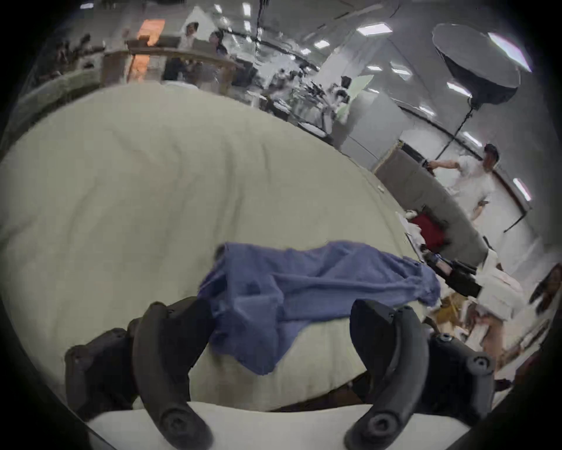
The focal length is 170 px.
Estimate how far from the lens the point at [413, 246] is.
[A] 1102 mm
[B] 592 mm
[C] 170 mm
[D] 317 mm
[B] 592 mm
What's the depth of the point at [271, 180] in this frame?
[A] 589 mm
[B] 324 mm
[B] 324 mm
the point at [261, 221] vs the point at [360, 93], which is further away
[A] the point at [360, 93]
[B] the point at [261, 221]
[A] the point at [360, 93]
